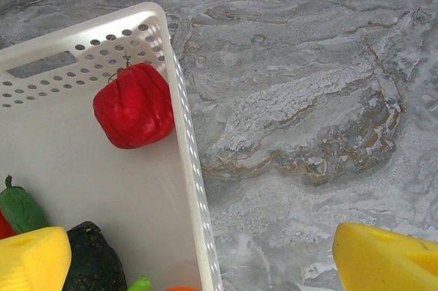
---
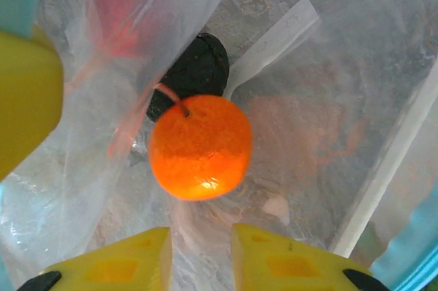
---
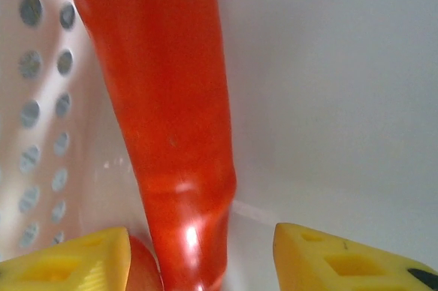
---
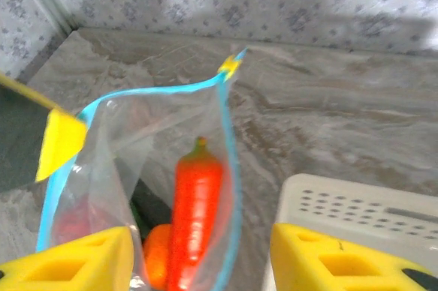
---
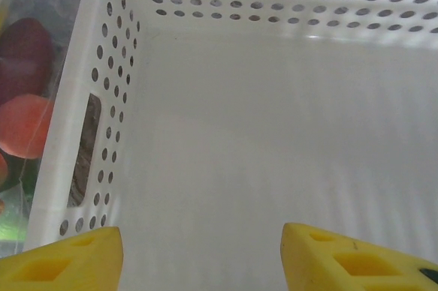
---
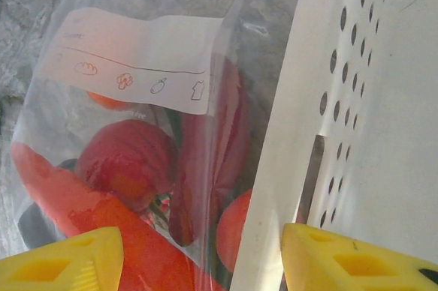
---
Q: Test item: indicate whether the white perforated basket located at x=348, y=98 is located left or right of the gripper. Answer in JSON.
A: {"estimate": "right"}
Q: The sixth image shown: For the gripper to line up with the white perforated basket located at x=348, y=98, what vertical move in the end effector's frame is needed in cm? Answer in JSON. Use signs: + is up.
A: {"up_cm": 2.9}
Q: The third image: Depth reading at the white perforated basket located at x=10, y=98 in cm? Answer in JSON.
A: {"estimate_cm": 8.0}
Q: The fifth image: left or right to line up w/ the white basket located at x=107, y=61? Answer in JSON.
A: {"estimate": "left"}
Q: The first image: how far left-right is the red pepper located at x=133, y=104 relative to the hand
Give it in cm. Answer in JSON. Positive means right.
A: {"right_cm": -4.9}
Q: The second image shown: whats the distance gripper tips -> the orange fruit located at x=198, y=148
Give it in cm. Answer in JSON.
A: {"estimate_cm": 6.7}
